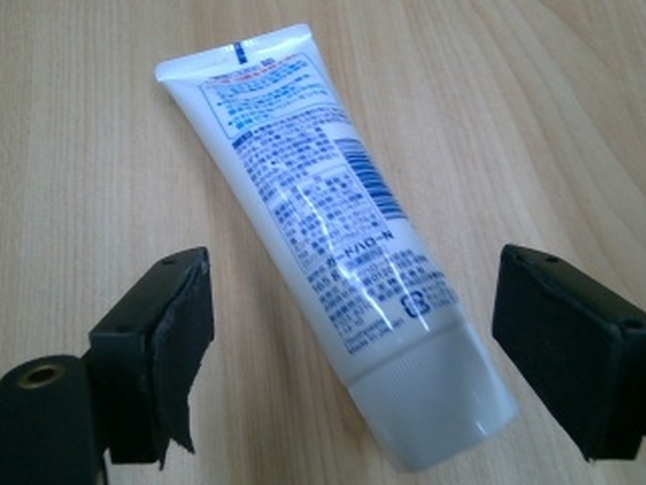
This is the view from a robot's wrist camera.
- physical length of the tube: 15.5cm.
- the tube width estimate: 3.9cm.
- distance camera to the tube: 12.1cm.
